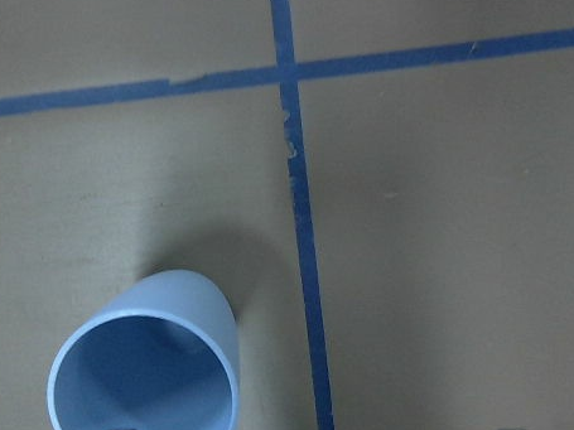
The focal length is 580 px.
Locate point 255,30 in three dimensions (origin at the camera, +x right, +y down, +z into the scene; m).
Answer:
(-0.017, -0.098, 0.316)

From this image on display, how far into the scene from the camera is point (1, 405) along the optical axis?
0.349 m

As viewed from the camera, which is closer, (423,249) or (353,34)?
(353,34)

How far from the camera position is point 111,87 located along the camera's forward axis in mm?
319

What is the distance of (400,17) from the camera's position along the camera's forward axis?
0.317m

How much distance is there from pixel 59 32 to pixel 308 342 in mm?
223

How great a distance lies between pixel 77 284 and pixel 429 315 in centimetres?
20.8

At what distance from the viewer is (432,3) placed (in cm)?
31.6

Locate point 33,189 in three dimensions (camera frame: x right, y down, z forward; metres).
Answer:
(-0.144, -0.014, 0.327)

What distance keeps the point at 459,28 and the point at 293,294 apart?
172 mm

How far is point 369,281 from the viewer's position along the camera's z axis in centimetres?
34.2

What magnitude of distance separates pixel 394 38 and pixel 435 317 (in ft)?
0.525

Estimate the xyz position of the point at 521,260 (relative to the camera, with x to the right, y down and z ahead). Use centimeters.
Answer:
(13.5, 2.6, 34.1)

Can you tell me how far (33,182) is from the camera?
0.327m

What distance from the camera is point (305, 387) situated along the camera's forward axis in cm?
35.3

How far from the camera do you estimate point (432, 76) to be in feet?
1.059

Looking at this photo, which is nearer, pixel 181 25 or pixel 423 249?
pixel 181 25

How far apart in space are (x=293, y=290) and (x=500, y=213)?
0.412 feet

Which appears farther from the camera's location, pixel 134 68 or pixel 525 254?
pixel 525 254

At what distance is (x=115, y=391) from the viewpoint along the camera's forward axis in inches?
11.29

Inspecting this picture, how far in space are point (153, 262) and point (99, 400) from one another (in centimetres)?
8.9
